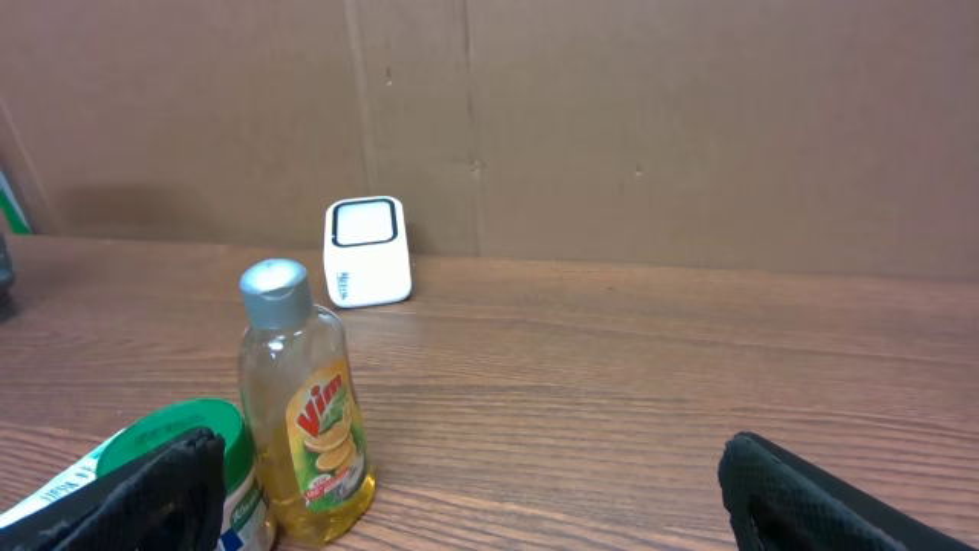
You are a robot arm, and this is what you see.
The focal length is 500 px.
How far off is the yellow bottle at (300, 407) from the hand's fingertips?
About 7.2in.
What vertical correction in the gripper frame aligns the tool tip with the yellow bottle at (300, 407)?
Down 3.7in.
